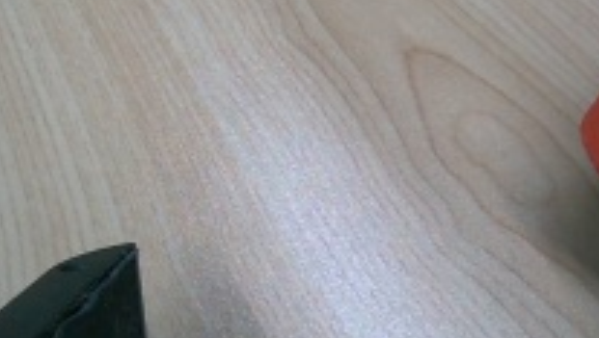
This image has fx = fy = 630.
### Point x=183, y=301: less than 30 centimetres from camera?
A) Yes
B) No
A

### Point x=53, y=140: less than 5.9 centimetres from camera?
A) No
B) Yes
A

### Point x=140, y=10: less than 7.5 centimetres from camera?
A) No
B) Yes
A

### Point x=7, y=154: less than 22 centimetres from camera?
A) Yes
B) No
A

